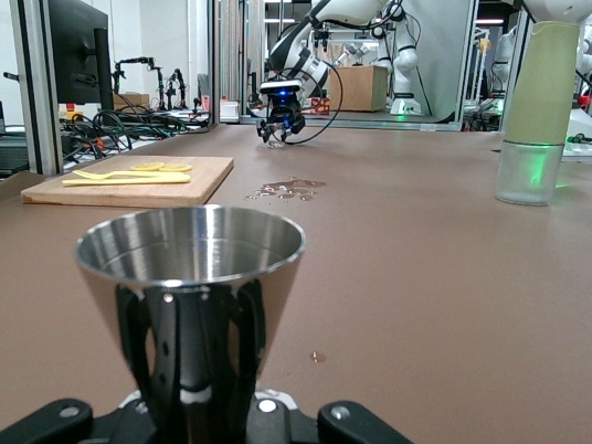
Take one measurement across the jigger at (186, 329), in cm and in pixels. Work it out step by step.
Physical size ≈ 3.6 cm
Opposite edges: (94, 299), (265, 356)
Apparent size = √((265 - 94)² + (356 - 299)²) = 180 px
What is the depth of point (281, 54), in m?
1.220
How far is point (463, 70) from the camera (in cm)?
222.5
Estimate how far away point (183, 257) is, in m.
0.106
